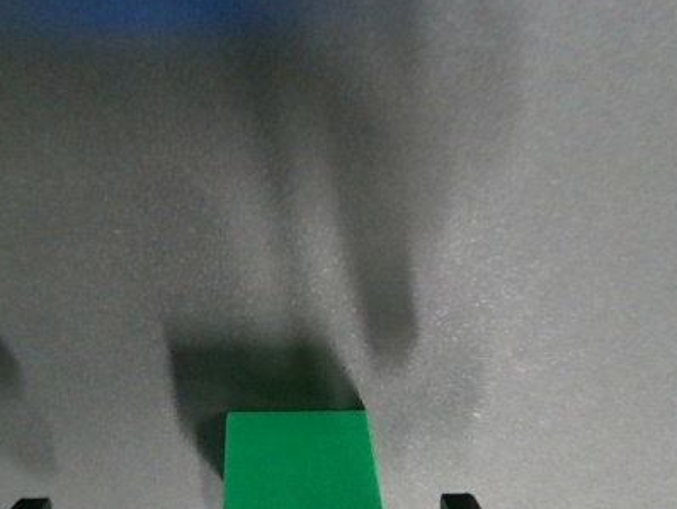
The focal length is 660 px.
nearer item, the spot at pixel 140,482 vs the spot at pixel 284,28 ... spot at pixel 284,28
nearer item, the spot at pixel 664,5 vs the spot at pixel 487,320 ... spot at pixel 664,5
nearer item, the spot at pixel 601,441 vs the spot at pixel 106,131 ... spot at pixel 106,131
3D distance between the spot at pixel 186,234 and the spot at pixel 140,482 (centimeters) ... 8.3
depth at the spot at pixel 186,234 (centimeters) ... 12.8
